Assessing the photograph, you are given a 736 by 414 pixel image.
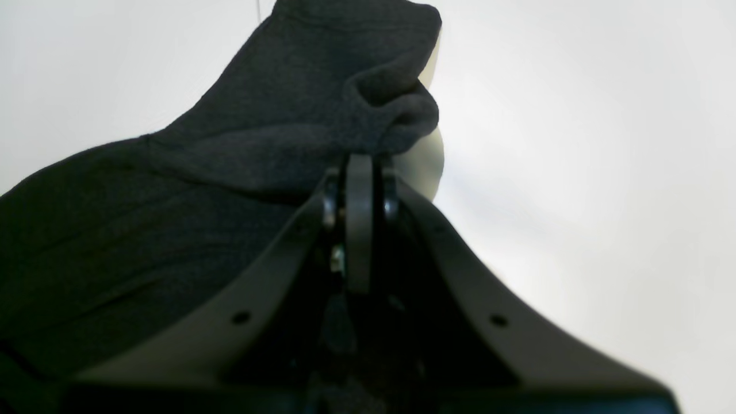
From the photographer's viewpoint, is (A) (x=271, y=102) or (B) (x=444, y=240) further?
(A) (x=271, y=102)

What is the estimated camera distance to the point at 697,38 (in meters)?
0.17

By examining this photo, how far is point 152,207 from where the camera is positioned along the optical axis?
0.17m

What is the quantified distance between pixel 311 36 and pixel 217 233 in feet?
0.40

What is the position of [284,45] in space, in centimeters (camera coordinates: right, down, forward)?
(-4.8, -9.2, 17.8)

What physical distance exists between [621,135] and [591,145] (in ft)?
0.05

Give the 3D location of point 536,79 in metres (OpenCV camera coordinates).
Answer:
(0.095, -0.073, 0.179)

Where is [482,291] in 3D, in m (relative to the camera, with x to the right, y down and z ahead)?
(0.023, 0.017, 0.063)

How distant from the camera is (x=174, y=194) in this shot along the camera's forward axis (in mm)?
170

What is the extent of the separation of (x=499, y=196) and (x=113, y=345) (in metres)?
0.23

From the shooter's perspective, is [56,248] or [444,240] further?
[56,248]

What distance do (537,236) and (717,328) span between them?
0.321ft

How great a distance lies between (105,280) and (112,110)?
0.456ft

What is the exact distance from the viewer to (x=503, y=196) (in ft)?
0.59

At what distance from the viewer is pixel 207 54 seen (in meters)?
0.22

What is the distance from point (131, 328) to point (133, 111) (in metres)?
0.16

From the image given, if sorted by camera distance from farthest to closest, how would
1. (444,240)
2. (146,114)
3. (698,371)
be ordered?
(146,114) > (698,371) > (444,240)

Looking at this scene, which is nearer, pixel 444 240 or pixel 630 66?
pixel 444 240

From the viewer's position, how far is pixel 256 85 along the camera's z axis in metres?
0.18

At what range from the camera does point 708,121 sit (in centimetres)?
16.2

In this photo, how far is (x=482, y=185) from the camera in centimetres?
18.3

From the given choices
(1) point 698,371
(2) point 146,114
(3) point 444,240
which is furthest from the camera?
(2) point 146,114

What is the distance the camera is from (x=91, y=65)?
24.0 centimetres
